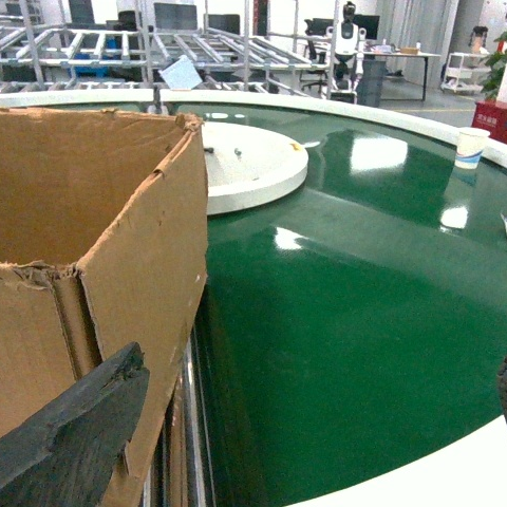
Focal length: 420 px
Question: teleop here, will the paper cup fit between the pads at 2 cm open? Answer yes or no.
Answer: no

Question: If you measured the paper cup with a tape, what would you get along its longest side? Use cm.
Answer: 10

